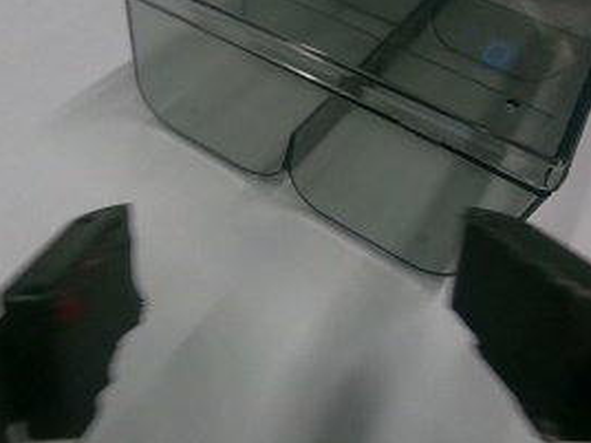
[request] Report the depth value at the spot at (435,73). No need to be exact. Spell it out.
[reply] twenty centimetres
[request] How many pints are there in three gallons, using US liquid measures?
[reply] There are 24 US liquid pints in three US gallons.
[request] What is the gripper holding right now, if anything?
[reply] Nothing
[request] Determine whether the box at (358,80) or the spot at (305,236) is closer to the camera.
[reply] the box at (358,80)
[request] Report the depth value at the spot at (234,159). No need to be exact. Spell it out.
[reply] sixteen centimetres
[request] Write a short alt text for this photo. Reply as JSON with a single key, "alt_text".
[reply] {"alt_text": "A see-through, smoky grey plastic container with a divider on a pale surface, seen between two dark gripper fingers."}
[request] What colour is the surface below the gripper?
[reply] The surface is white or pale grey.
